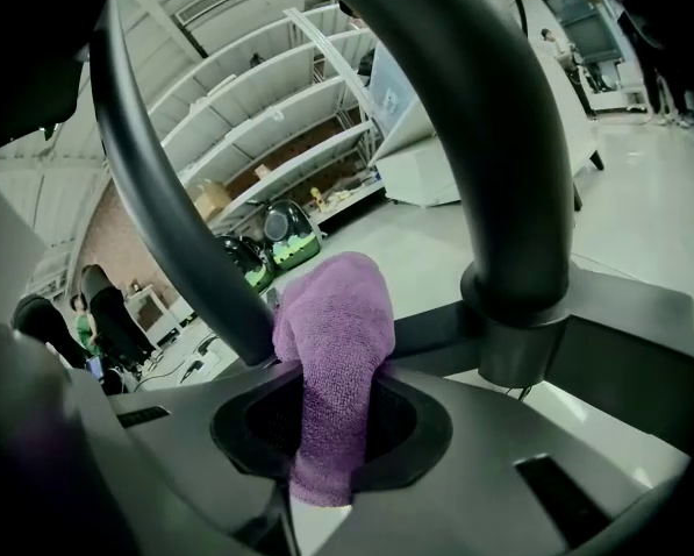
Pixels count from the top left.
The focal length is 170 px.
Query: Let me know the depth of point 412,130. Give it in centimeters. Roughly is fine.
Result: 63 centimetres
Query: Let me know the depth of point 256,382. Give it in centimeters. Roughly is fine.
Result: 6 centimetres
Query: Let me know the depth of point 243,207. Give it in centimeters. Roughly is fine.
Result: 125 centimetres
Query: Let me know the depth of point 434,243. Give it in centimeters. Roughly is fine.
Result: 44 centimetres
